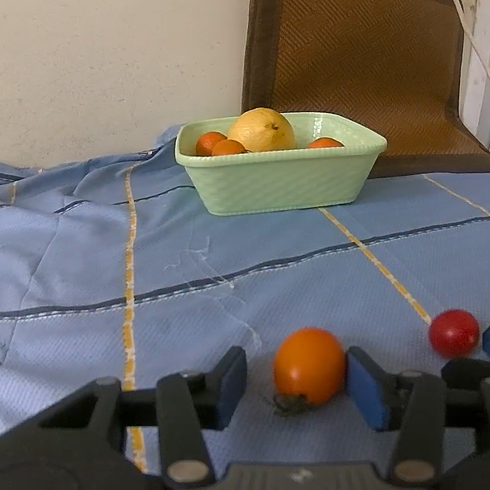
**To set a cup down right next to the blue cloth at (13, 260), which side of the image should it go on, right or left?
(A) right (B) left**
B

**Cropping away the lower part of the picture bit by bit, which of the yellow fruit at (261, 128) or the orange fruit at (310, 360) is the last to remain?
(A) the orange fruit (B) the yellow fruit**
B

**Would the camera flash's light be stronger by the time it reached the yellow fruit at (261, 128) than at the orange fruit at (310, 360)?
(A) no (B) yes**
A

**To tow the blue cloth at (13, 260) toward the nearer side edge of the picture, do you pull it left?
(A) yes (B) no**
A

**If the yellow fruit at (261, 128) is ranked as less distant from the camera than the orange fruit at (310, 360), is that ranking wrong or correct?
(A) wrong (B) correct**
A

